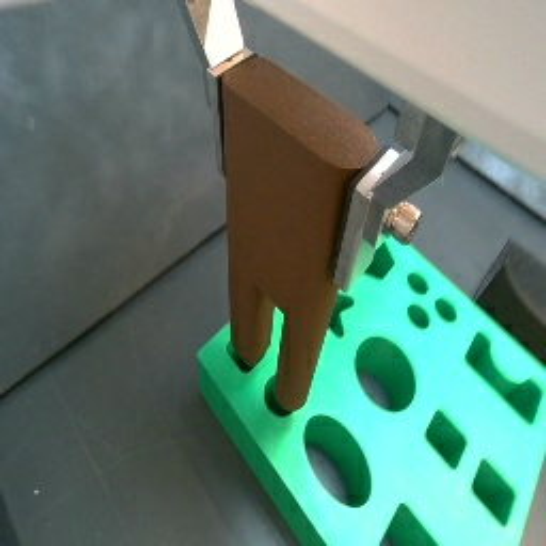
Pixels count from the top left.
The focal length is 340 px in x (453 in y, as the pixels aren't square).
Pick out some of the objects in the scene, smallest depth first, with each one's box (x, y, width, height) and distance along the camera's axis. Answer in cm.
dark brown block: [222, 58, 156, 352]; 12.1 cm
green shape sorter board: [198, 239, 348, 307]; 26.2 cm

